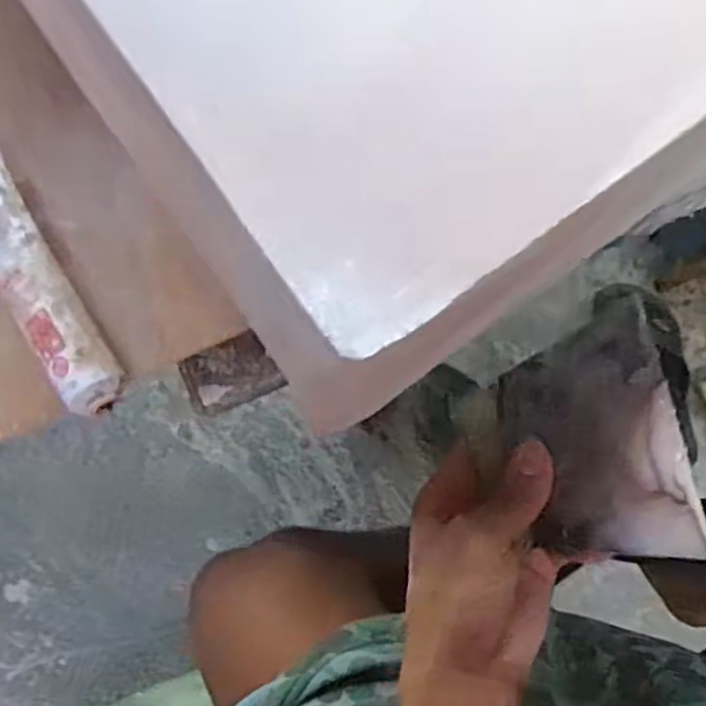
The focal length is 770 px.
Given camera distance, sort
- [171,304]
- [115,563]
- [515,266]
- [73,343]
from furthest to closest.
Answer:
[115,563], [171,304], [73,343], [515,266]

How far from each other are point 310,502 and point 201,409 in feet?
2.440

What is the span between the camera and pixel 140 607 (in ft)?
3.901

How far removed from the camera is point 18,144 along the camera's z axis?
467 mm

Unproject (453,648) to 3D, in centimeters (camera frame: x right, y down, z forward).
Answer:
(4.5, 13.4, 33.4)

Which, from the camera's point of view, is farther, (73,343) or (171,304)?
(171,304)

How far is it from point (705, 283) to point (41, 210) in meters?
0.944

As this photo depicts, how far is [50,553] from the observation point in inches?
47.12

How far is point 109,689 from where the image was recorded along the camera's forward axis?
1160 millimetres

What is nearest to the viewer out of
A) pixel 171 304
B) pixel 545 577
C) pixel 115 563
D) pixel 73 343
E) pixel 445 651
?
pixel 445 651

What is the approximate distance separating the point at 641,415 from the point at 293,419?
2.733 ft

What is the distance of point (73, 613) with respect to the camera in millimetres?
1196

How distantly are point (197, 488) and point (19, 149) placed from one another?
0.831 meters

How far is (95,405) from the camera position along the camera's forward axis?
0.410 m

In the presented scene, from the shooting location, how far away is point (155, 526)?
1.205 metres

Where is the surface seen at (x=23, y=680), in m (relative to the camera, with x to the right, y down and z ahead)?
(-0.552, 0.549, 1.216)

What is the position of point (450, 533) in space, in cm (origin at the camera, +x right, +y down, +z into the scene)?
(4.5, 8.3, 34.4)

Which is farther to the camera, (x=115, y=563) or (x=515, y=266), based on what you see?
(x=115, y=563)

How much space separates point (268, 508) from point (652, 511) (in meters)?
0.895

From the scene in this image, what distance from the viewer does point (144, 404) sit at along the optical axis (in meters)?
1.138

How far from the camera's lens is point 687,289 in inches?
44.50

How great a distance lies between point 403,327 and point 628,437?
122 mm
